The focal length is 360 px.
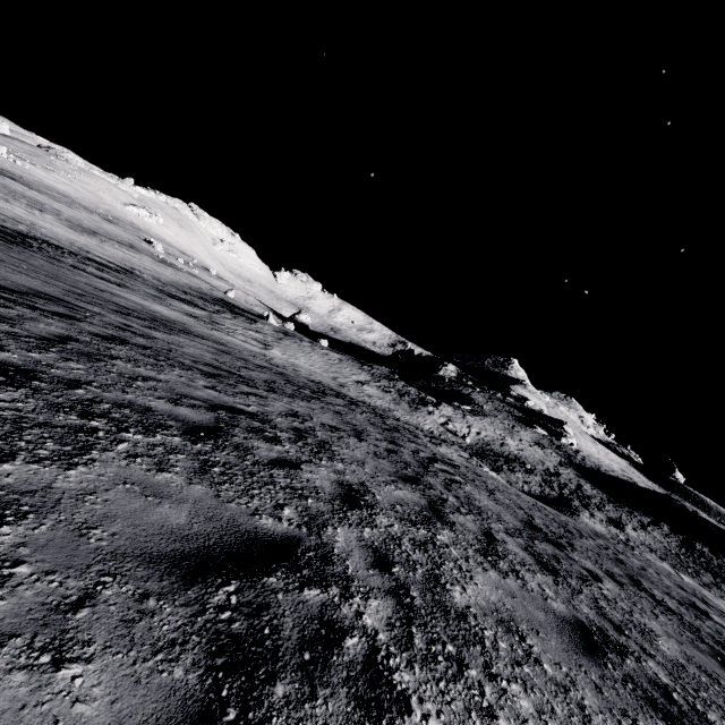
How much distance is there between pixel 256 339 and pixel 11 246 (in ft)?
46.4

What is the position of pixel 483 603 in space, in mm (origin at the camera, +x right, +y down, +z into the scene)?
(1242, 2477, 3730)

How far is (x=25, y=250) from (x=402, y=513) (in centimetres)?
1738

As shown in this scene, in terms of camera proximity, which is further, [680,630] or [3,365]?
[680,630]

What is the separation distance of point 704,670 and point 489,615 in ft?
14.3

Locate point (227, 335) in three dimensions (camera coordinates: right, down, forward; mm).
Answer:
(-7930, -1559, 21234)

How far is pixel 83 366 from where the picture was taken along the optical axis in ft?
16.0

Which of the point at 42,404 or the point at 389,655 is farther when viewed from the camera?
the point at 42,404

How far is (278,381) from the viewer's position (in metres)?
13.3

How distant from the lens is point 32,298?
732 cm

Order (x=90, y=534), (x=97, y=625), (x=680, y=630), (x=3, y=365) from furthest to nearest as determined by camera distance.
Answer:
(x=680, y=630) → (x=3, y=365) → (x=90, y=534) → (x=97, y=625)

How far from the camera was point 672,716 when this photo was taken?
11.0 feet

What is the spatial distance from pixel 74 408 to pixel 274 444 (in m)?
2.69

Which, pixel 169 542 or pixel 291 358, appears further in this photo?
pixel 291 358

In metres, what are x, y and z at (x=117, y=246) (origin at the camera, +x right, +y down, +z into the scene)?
(-25.48, -12.06, 37.66)

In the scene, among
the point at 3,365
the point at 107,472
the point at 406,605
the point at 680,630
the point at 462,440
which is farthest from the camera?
the point at 462,440

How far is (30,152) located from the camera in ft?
250

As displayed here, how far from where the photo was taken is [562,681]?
3.02 metres

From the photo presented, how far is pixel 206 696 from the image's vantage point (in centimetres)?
152

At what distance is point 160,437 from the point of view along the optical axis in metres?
3.84

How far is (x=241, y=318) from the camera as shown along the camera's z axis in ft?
105

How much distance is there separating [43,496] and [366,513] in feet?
10.9

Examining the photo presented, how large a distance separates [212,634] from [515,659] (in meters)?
2.57
